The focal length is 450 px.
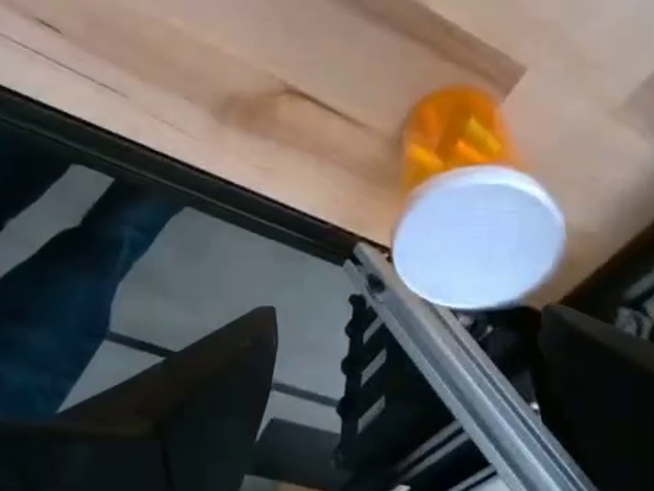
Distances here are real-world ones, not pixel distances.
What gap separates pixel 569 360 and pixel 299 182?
0.128 metres

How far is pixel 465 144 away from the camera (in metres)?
0.143

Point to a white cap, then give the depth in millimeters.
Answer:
[467,204], 106 millimeters

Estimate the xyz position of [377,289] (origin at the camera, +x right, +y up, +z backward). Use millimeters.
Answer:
(23, -20, -205)

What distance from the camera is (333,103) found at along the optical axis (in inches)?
6.44

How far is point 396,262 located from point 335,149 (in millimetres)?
71

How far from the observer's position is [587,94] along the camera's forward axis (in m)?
0.147

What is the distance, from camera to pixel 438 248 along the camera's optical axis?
116 mm

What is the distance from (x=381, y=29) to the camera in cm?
14.4

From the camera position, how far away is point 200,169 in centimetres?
19.1

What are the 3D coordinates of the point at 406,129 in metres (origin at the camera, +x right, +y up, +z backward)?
(0.030, 0.043, -0.164)

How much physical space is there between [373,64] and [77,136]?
118 mm

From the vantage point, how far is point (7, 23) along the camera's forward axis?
16.1cm

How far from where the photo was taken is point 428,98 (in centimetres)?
15.6

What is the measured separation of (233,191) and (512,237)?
12.1cm

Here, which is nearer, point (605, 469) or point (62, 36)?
point (605, 469)

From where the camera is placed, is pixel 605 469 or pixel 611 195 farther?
pixel 611 195

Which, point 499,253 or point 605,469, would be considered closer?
point 605,469
